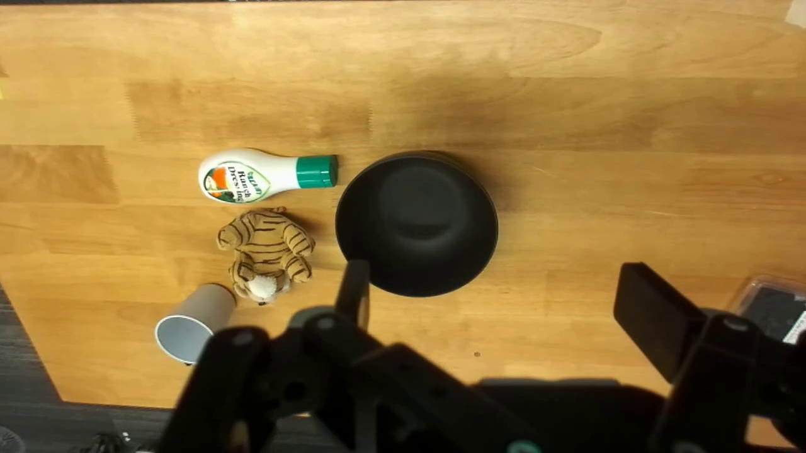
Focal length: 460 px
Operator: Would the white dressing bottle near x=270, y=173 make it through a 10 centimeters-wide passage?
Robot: yes
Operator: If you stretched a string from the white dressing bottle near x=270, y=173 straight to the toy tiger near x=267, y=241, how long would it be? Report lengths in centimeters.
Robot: The direct distance between the white dressing bottle near x=270, y=173 and the toy tiger near x=267, y=241 works out to 8 centimeters.
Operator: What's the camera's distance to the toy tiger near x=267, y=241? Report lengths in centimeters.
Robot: From the lens, the toy tiger near x=267, y=241 is about 52 centimeters away.
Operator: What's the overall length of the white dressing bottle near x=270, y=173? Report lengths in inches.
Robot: The object referred to as the white dressing bottle near x=270, y=173 is roughly 6 inches long.
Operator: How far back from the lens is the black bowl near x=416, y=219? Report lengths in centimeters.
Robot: The distance between the lens and the black bowl near x=416, y=219 is 54 centimeters.
